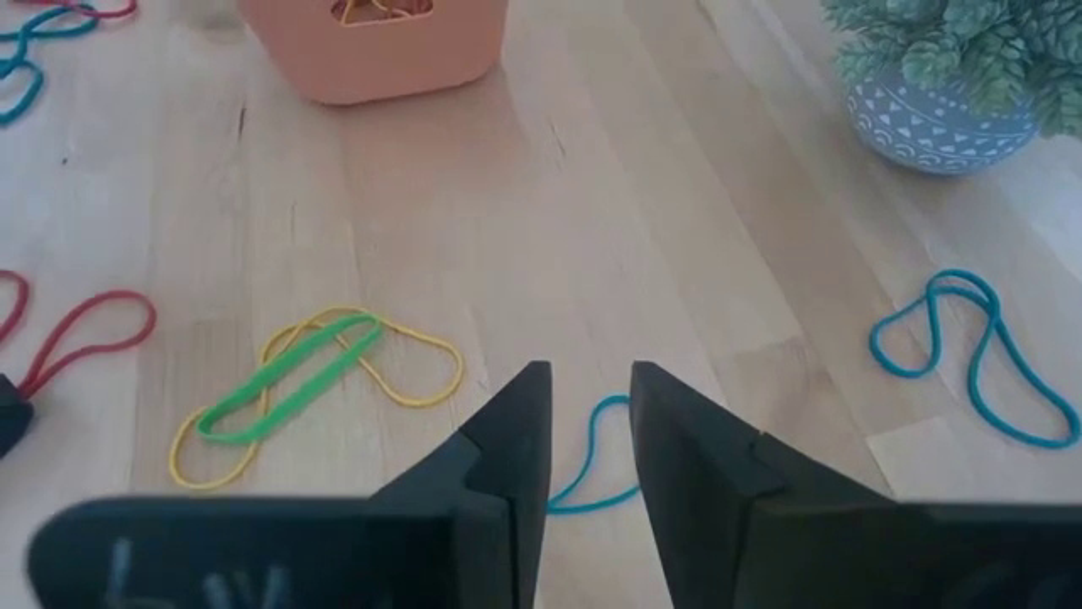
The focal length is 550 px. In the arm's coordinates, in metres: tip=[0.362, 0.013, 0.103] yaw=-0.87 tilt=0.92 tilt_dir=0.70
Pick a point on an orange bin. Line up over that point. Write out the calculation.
Orange bin: at (359, 61)
Where the gripper would land: (570, 516)
Offset right in the image ≈ -0.103 m
Offset up in the image ≈ 0.207 m
Image right, in the arm's axes = (cos(yaw), sin(yaw)) = (cos(-0.87), sin(-0.87)) = (0.645, -0.764)
Image up, in the arm's axes = (-sin(yaw), cos(yaw)) = (0.764, 0.645)
Move = offset right × image right + offset up × image up = -0.103 × (0.645, -0.764) + 0.207 × (0.764, 0.645) = (0.092, 0.212) m
Goal = tip + move = (0.362, 0.013) + (0.092, 0.212) = (0.454, 0.225) m
Length of the move = √(0.092² + 0.212²) = 0.231 m
Lined up before the move (within 0.02 m)? 0.231 ≥ 0.02, so no
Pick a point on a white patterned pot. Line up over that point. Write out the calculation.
White patterned pot: at (918, 126)
Where the gripper would land: (570, 516)
Offset right in the image ≈ 0.168 m
Offset up in the image ≈ 0.167 m
Image right, in the arm's axes = (cos(yaw), sin(yaw)) = (cos(-0.87), sin(-0.87)) = (0.645, -0.764)
Image up, in the arm's axes = (-sin(yaw), cos(yaw)) = (0.764, 0.645)
Move = offset right × image right + offset up × image up = 0.168 × (0.645, -0.764) + 0.167 × (0.764, 0.645) = (0.236, -0.021) m
Goal = tip + move = (0.362, 0.013) + (0.236, -0.021) = (0.598, -0.008) m
Length of the move = √(0.236² + (-0.021)²) = 0.237 m
Lined up before the move (within 0.02 m)? 0.237 ≥ 0.02, so no
